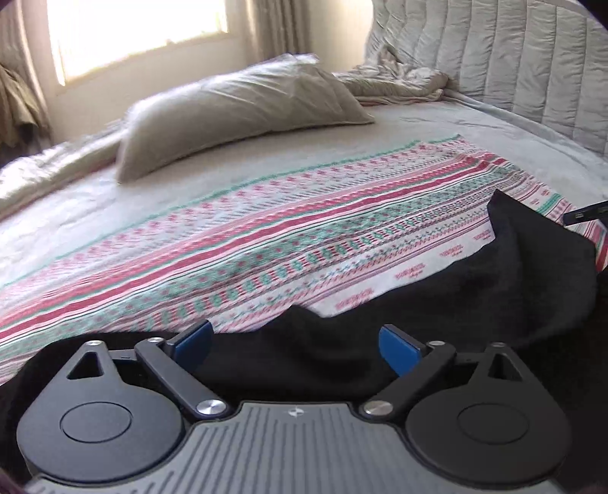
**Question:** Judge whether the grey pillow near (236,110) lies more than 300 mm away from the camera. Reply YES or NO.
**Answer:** YES

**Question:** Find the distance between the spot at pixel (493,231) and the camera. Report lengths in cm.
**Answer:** 30.4 cm

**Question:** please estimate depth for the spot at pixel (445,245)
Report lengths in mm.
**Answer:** 296 mm

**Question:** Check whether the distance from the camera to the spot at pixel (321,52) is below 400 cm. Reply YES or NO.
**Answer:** YES

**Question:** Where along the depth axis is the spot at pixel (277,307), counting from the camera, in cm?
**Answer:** 25.1 cm

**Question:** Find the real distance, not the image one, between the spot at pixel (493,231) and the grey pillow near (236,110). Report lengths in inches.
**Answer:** 25.3 in

